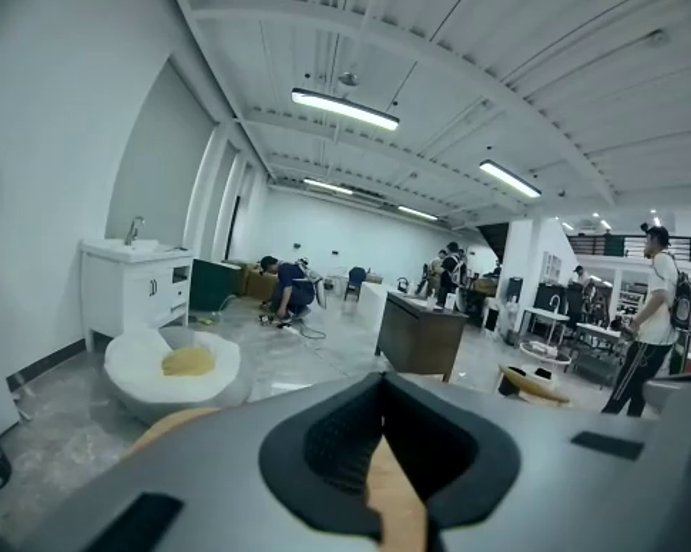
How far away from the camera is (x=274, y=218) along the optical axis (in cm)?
454.0

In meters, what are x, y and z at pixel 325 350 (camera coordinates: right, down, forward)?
(-0.233, 0.827, 2.328)

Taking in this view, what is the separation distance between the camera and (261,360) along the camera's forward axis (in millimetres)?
1853

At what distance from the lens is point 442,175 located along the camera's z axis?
3208 millimetres

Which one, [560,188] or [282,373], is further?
[560,188]

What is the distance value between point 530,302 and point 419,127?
3872 mm

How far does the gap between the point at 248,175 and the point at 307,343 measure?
3.758 meters

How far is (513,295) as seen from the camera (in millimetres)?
3748

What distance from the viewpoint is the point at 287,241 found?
4598 mm

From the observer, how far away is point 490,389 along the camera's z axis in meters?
1.753

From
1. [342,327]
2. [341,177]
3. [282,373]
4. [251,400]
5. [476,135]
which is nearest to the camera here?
[251,400]

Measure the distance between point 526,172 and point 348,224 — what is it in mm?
3550

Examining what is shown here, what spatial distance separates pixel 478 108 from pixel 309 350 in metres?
3.182

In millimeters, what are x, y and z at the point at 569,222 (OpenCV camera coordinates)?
(5169, -1257, 3271)

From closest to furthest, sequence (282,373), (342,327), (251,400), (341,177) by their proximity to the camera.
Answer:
(251,400), (282,373), (342,327), (341,177)

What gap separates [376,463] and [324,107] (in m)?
2.731

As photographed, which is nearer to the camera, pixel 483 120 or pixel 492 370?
pixel 483 120

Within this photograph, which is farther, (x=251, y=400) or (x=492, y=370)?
(x=492, y=370)

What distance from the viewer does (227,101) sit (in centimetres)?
233.3

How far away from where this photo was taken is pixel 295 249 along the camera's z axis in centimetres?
462.0

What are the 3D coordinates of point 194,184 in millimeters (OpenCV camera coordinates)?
(-2127, -1230, 2594)

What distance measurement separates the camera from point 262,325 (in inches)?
105.46

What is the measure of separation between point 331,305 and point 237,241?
2366 millimetres
